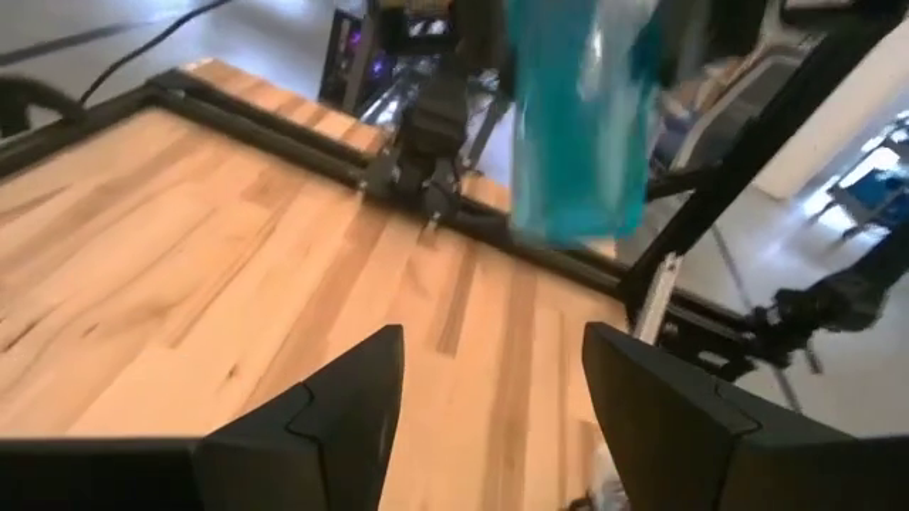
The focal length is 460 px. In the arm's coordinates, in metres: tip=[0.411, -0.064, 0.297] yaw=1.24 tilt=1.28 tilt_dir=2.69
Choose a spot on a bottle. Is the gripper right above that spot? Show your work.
Bottle: at (581, 119)
Going straight down, the gripper lands: below the image
Offset right in the image ≈ 0.002 m
Offset up in the image ≈ 0.029 m
Image right, in the arm's axes = (cos(yaw), sin(yaw)) = (cos(1.24), sin(1.24)) = (0.325, 0.946)
Image up, in the arm's axes = (-sin(yaw), cos(yaw)) = (-0.946, 0.325)
Move = offset right × image right + offset up × image up = 0.002 × (0.325, 0.946) + 0.029 × (-0.946, 0.325) = (-0.027, 0.011) m
Target = tip + move = (0.411, -0.064) + (-0.027, 0.011) = (0.384, -0.053) m
Length of the move = √((-0.027)² + 0.011²) = 0.029 m
Lined up (within 0.02 m)? 0.029 ≥ 0.02, so no
